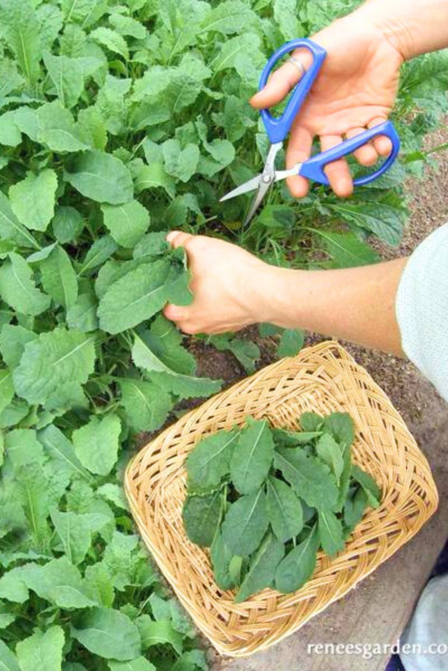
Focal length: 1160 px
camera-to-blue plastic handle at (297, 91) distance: 101.6 cm
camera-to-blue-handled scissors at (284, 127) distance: 103.5 cm
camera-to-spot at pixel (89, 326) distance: 107.0 cm
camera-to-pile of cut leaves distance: 111.8 cm
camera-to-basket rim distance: 113.7 cm
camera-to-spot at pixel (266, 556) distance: 110.4 cm
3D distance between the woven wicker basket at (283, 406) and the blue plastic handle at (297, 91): 33.2 cm
